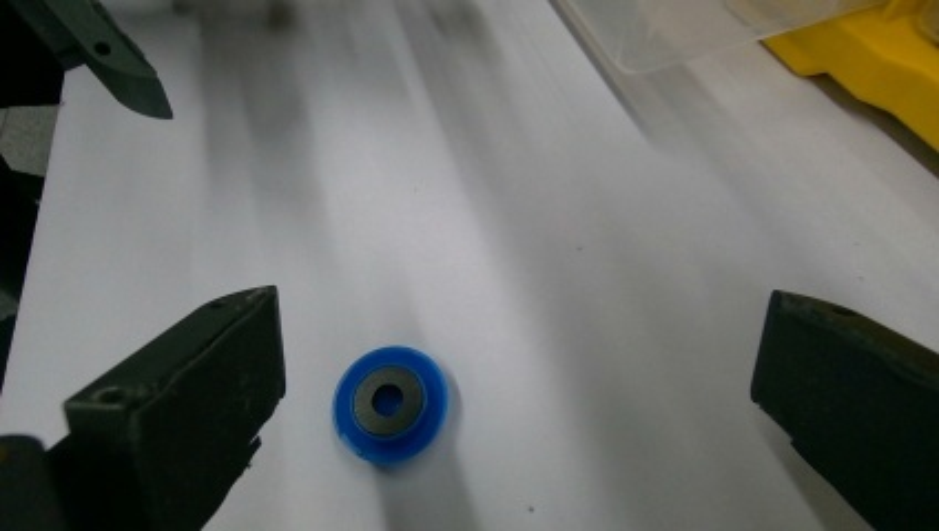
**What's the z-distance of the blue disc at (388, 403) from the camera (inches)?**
roughly 4.7 inches

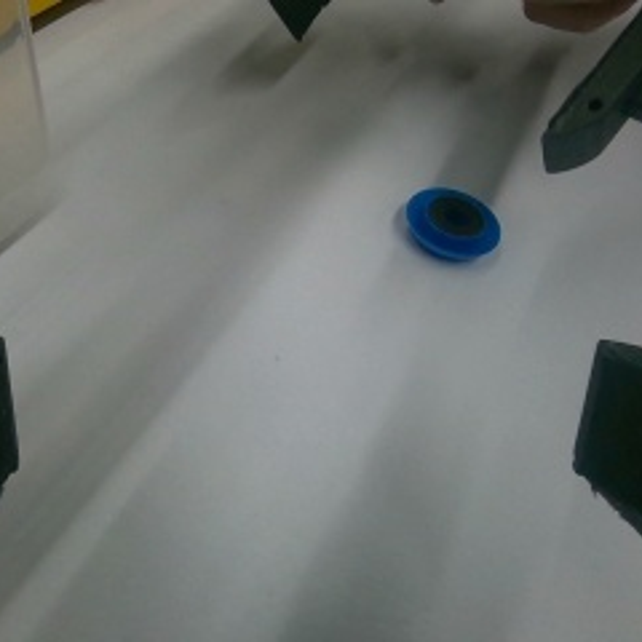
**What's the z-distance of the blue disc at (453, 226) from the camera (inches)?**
roughly 6.9 inches

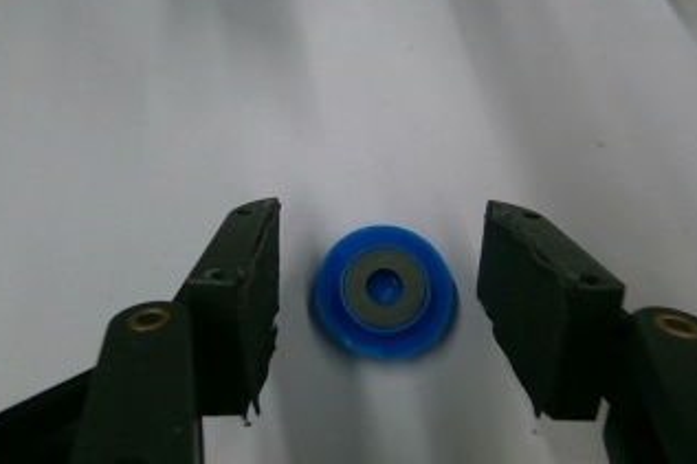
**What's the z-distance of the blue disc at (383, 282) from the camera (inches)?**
roughly 4.0 inches

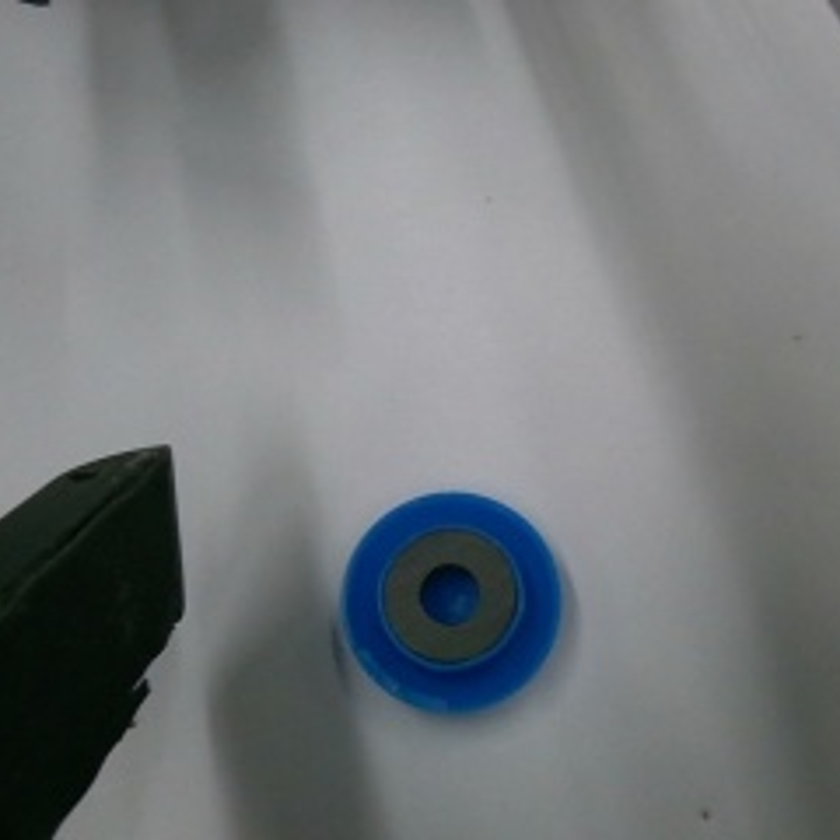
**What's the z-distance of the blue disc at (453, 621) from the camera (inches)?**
roughly 3.9 inches

